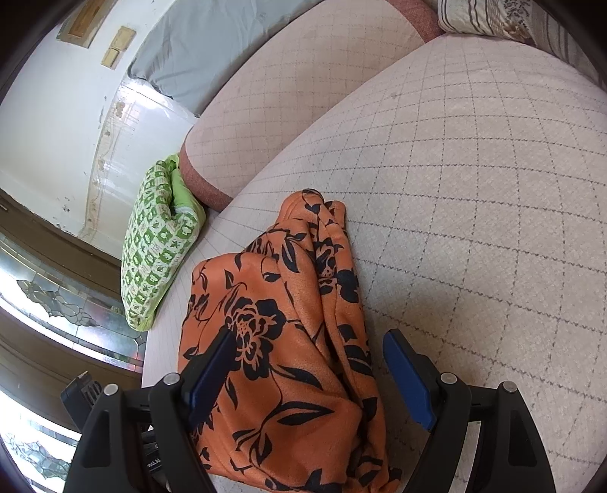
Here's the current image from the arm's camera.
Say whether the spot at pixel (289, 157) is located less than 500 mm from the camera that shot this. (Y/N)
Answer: Y
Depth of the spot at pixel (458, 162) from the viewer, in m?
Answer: That's 0.149 m.
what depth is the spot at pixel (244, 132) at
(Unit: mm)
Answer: Somewhere near 445 mm.
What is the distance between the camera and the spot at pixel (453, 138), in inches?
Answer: 6.3 in or so.
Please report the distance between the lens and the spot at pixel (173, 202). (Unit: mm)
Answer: It's 575 mm away.
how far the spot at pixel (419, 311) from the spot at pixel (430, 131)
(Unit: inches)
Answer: Just about 6.9 in.
